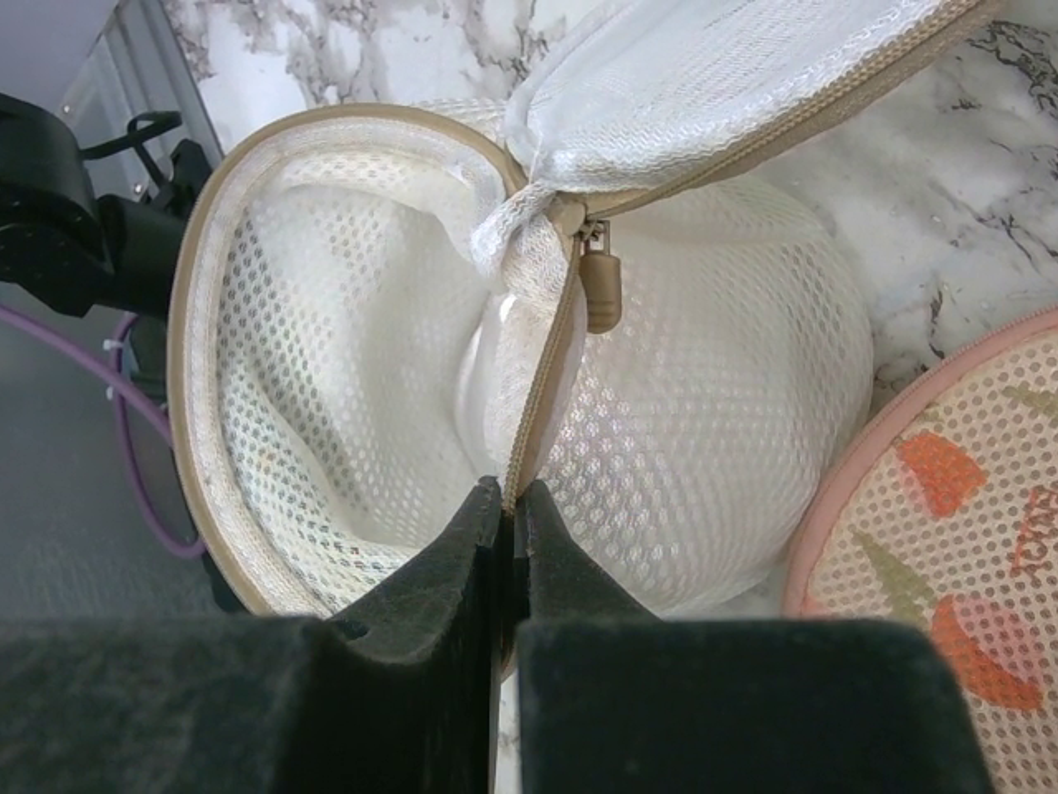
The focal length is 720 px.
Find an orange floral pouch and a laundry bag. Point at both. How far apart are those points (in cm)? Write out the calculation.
Orange floral pouch: at (1022, 521), depth ≈ 16.9 cm
Laundry bag: at (501, 293), depth ≈ 15.5 cm
Difference in the image plane ≈ 13.4 cm
Depth difference = 16.9 − 15.5 = 1.4 cm
Distance = √(difference in the image plane² + depth difference²) = √(13.4² + 1.4²) = 13.5 cm
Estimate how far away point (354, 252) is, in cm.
22.7
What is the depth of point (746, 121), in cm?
11.7
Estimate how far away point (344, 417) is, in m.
0.226
